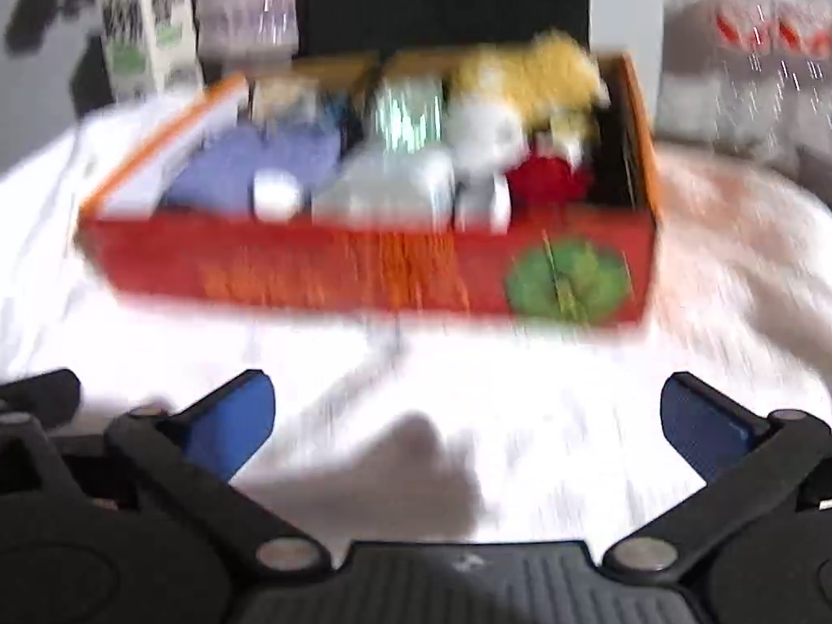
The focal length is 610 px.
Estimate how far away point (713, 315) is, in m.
0.28
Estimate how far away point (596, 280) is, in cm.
26.3
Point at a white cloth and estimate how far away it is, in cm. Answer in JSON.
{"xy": [753, 379], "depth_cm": 24.8}
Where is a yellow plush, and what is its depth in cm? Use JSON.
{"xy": [525, 69], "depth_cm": 38.4}
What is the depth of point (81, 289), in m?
0.34
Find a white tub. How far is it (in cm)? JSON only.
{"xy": [385, 182], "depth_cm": 30.1}
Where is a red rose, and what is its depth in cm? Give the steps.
Location: (545, 180)
Edges: (509, 191), (586, 168)
Apparent size = sqrt((586 - 509)^2 + (191 - 168)^2) = 80 px
Actual size: about 4.4 cm
Depth = focal length * actual size / apparent size = 610 * 4.4 / 80 = 33.5 cm
